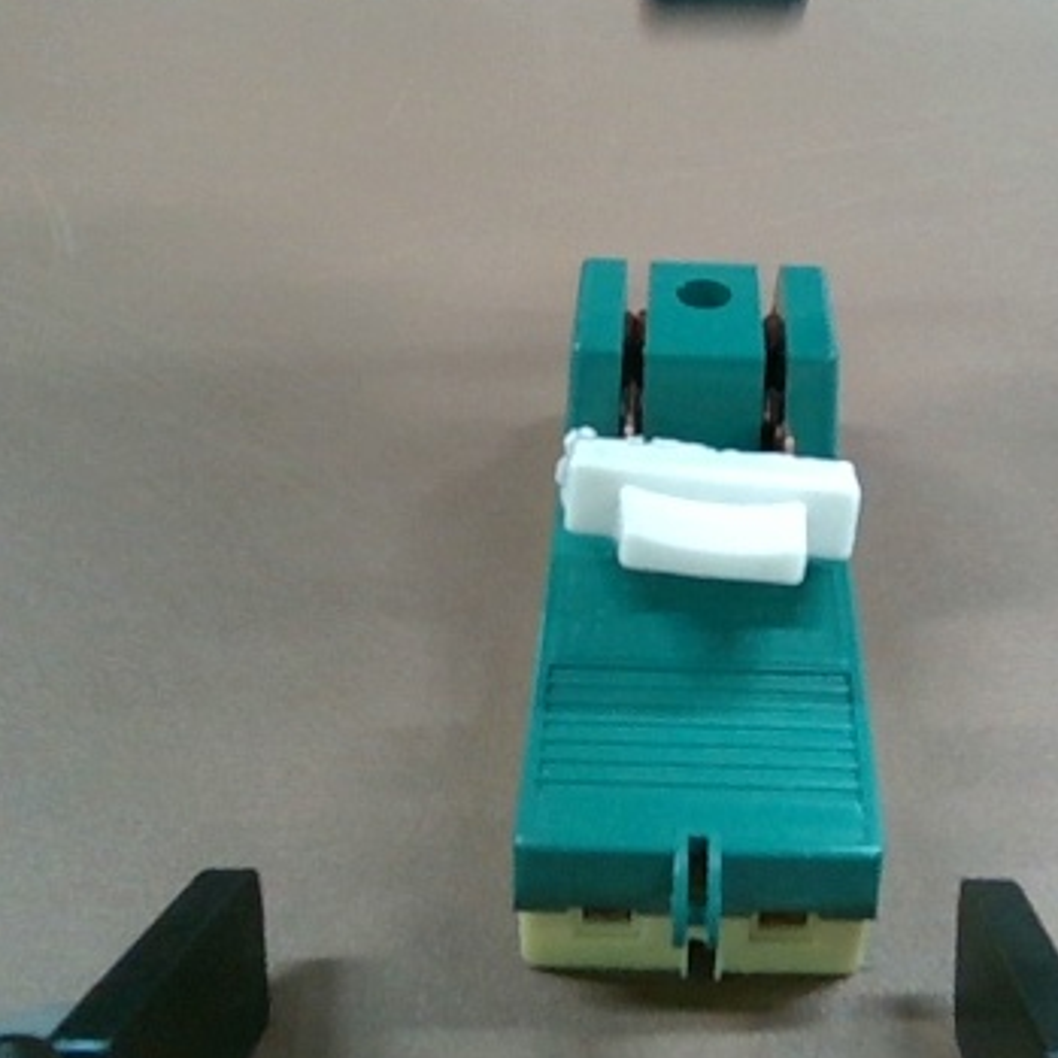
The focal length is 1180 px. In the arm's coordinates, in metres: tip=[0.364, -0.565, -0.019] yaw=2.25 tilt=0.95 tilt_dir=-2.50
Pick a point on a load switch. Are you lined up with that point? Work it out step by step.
Load switch: at (701, 671)
Spot straight below the gripper: (611, 945)
Gap right in the picture: about 0.012 m
Gap up in the picture: about 0.018 m
Picture right, in the arm's axes = (cos(yaw), sin(yaw)) = (cos(2.25), sin(2.25)) = (-0.628, 0.778)
Picture up, in the arm's axes = (-sin(yaw), cos(yaw)) = (-0.778, -0.628)
Move = gap right * picture right + gap up * picture up = 0.012 * (-0.628, 0.778) + 0.018 * (-0.778, -0.628) = (-0.022, -0.002) m
Target = tip + move = (0.364, -0.565) + (-0.022, -0.002) = (0.342, -0.567) m
Distance to move = sqrt((-0.022)^2 + (-0.002)^2) = 0.022 m
Lined up (within 0.02 m)? 0.022 >= 0.02, so no
